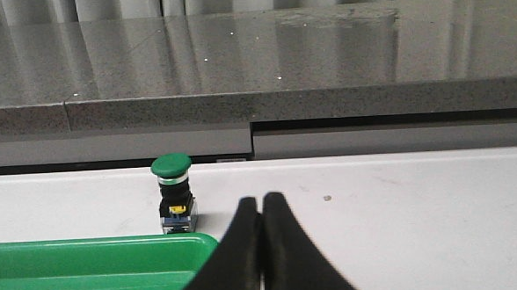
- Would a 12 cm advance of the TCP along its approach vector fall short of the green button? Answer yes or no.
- Yes
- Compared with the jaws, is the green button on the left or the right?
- Left
